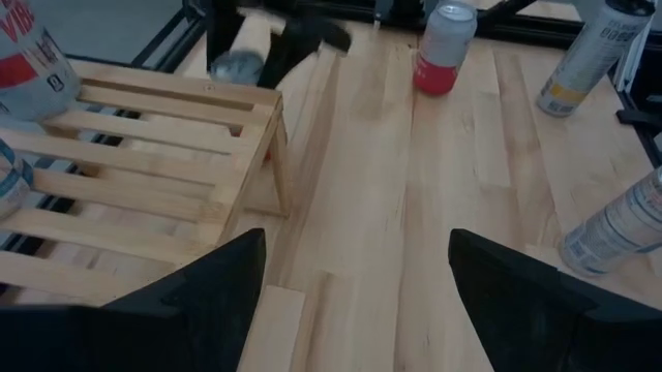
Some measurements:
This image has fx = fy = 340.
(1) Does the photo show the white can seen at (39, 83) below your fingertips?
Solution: no
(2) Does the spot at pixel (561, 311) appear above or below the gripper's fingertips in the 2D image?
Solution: below
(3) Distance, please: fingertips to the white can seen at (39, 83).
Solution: 10 inches
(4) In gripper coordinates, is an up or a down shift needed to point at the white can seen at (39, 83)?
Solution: up
